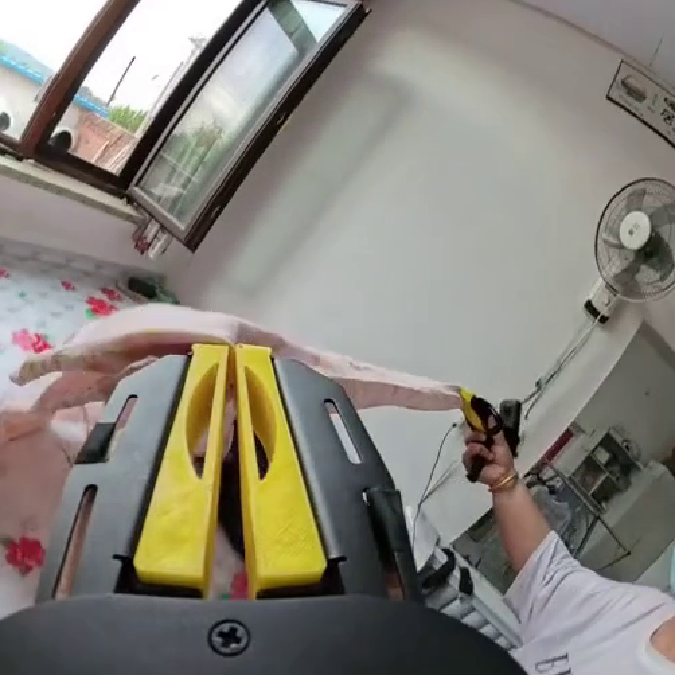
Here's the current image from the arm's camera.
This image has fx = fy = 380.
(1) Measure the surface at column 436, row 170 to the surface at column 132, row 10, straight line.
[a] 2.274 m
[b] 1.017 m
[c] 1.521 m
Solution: c
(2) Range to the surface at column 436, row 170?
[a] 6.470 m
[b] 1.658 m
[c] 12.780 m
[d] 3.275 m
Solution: b
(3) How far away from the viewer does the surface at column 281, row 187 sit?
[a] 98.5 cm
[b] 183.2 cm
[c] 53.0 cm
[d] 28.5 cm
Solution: b
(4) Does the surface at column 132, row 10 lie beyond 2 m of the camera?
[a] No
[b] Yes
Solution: a
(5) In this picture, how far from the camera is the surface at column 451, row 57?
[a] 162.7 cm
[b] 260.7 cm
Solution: a
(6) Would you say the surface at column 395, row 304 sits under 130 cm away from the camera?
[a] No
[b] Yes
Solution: a
